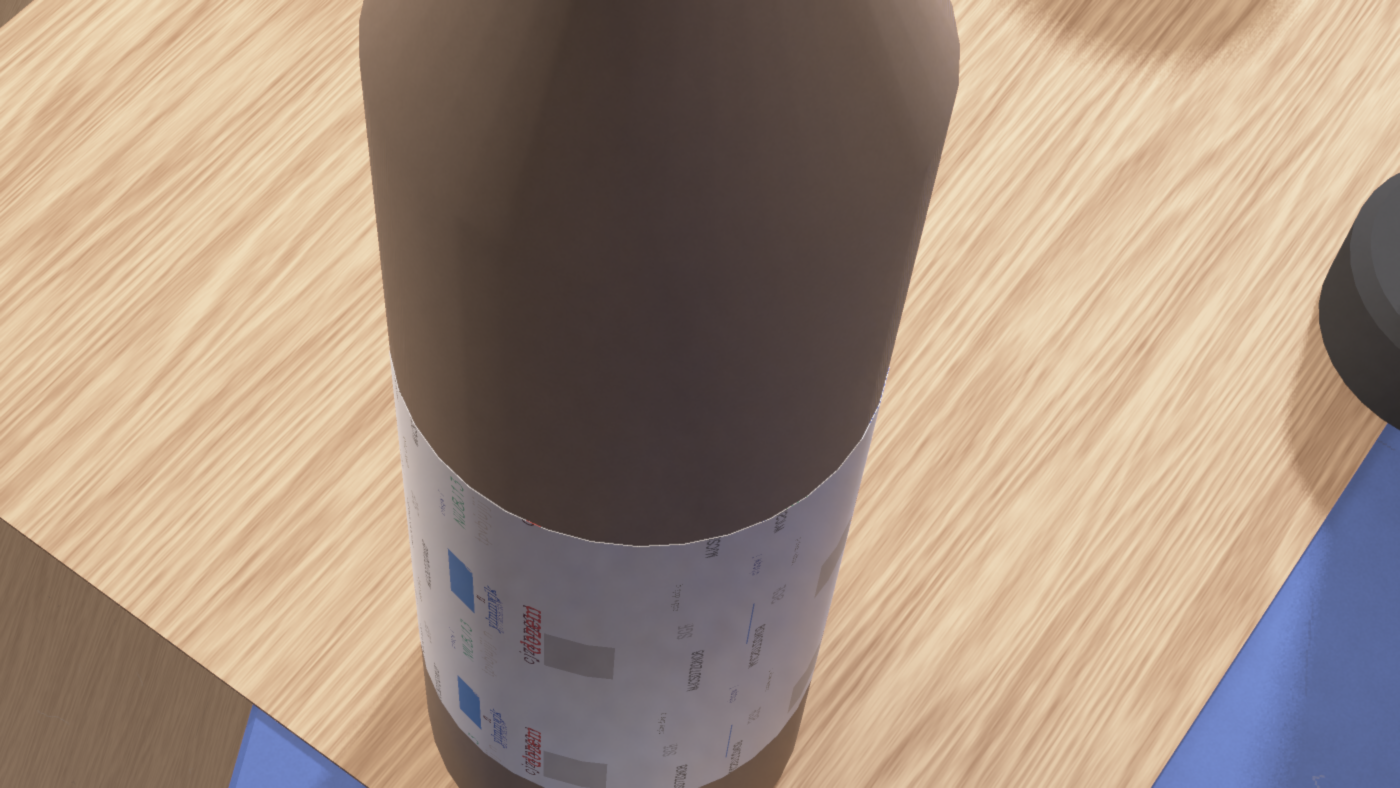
- For the log: distance between point [723, 375] and point [989, 747]? Use metres. No need to be exact. Digits only.
= 0.22
- Work out how far point [969, 97] is from the camera's viewpoint. Use metres. No need to be exact. Digits only.
= 0.63
- closest to cam between point [723, 375] and point [989, 747]?
= point [723, 375]
- So how far is point [285, 199] from point [1385, 274]? Use metres. No need to be exact. Digits only.
= 0.28
- Now find how far point [1301, 291] is from point [462, 192]. Use metres. No need to be exact. Digits only.
= 0.35
- What distance separates point [285, 199] from the camera? Use metres. No need to be exact. Digits only.
= 0.60
